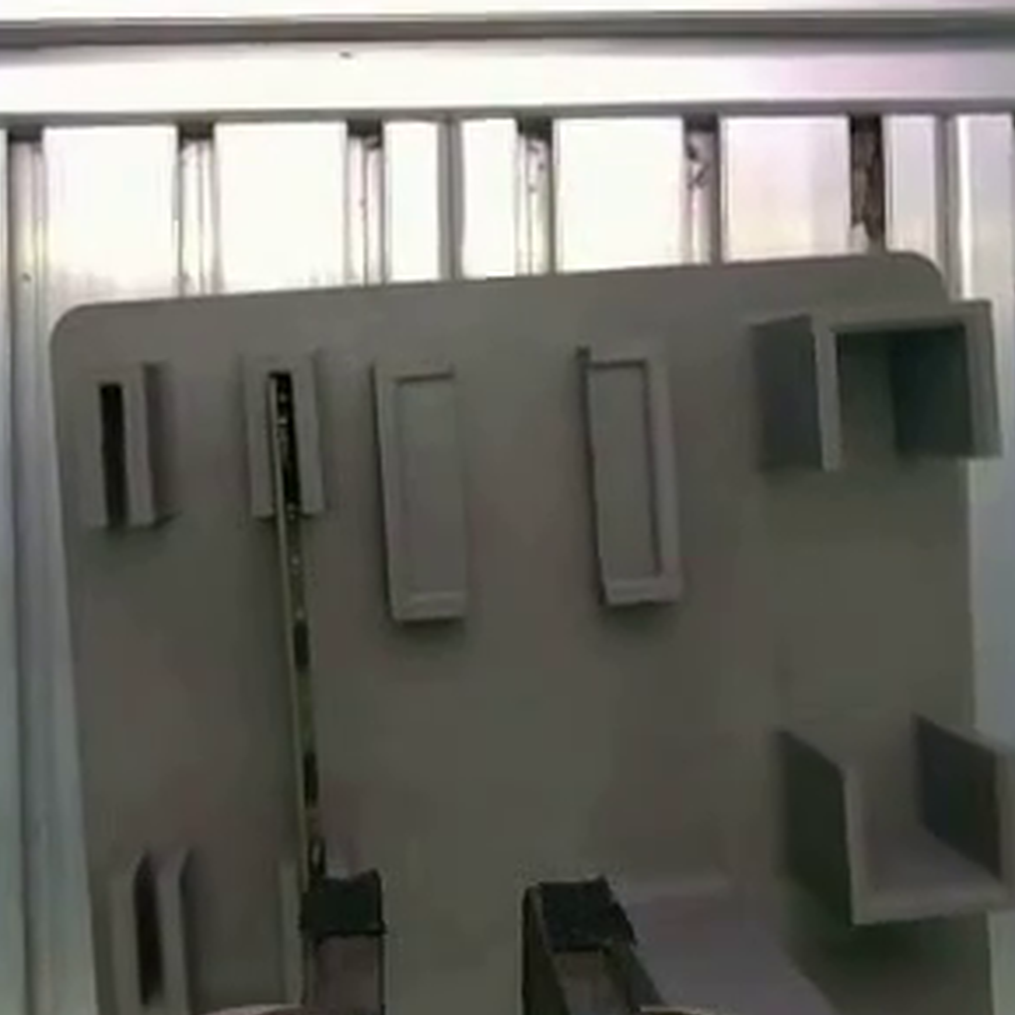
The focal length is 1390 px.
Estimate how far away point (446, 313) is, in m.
0.316
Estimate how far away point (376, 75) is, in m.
0.327
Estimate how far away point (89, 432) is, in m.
0.298
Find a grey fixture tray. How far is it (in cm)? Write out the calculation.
Location: (642, 631)
Endpoints: (84, 777), (968, 721)
Size in the image = √((968 - 84)² + (777 - 721)²) = 886 px
Physical size ≈ 20.4 cm
Distance = focal length · physical size / size in the image = 1390 · 20.4 / 886 = 32.0 cm
